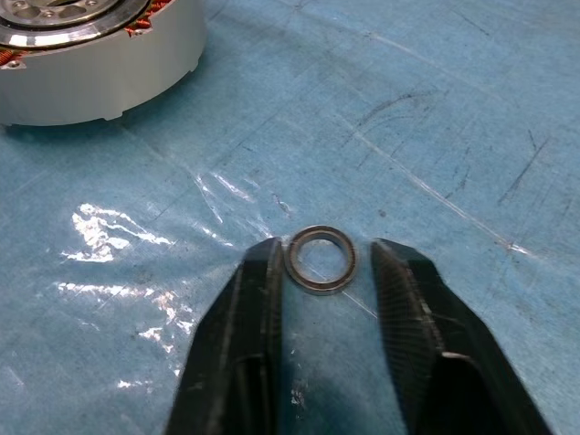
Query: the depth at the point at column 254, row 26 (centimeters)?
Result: 16.5 cm
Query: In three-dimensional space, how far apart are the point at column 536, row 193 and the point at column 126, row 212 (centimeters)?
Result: 13.4 cm
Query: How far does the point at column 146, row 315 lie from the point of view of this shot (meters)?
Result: 0.097 m
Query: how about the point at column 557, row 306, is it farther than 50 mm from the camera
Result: yes
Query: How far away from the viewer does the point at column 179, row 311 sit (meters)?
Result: 0.098 m
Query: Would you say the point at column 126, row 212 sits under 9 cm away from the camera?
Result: no
